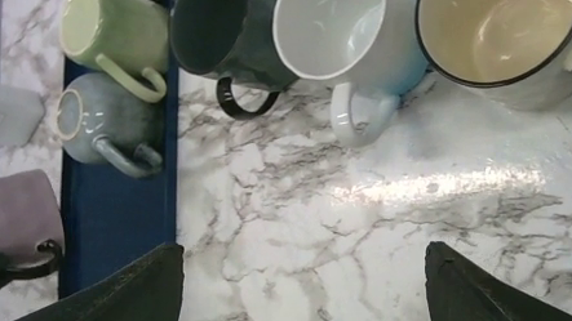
Prompt: Printing this photo line by line beginning at the top, would the white mug at (344, 14) start printing later than the grey mug at (106, 125)?
A. yes B. no
Response: B. no

Prompt: From the camera's viewpoint, would 'go right of the dark mug at (224, 5)' be a good hint for finding the white mug at (344, 14)?
A. no B. yes
Response: B. yes

Prompt: Measuring horizontal pixel position from the image's left edge, is the grey mug at (106, 125) nearer to that edge than the white mug at (344, 14)?
A. no B. yes
Response: B. yes

Prompt: If a tool sweeps the dark mug at (224, 5) rightward in the camera image, does the dark mug at (224, 5) get closer to the grey mug at (106, 125)?
A. yes B. no
Response: B. no

